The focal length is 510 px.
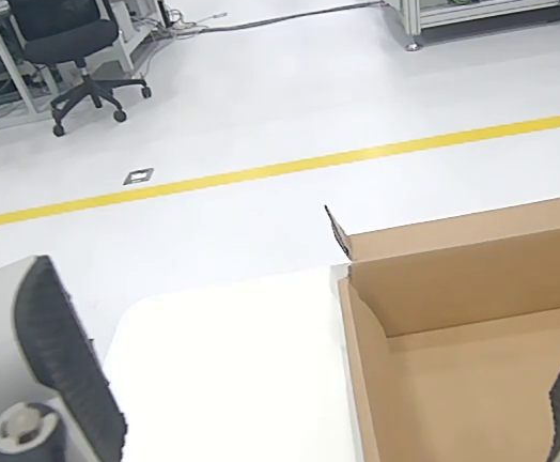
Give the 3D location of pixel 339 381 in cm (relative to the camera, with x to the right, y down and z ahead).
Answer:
(4.5, 11.5, 38.2)

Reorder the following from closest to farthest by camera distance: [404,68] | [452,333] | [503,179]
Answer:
1. [452,333]
2. [503,179]
3. [404,68]

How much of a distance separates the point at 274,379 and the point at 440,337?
13.4cm

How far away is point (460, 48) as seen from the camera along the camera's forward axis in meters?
2.809

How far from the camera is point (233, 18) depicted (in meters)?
4.197

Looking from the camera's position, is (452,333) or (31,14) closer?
(452,333)

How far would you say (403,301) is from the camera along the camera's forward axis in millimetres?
387

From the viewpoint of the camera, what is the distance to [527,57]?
8.383ft

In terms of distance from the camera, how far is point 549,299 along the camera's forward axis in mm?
379

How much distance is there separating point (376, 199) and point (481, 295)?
4.868 feet

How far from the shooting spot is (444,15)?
2874mm

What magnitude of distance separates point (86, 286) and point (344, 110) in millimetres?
1418

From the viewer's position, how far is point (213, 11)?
4.393 metres

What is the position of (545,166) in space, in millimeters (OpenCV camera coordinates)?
(952, -235, 1790)

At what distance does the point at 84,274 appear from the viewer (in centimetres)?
186.8

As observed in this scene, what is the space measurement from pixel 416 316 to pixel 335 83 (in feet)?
8.329

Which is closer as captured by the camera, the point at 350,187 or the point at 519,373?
the point at 519,373

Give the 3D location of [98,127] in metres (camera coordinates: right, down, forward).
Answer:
(-1.014, -0.574, 2.996)

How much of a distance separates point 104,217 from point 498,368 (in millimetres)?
2015

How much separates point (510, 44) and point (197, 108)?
171.6cm

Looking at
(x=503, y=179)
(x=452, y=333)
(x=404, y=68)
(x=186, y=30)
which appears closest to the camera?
(x=452, y=333)

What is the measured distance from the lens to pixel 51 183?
2.539 metres

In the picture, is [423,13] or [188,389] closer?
[188,389]
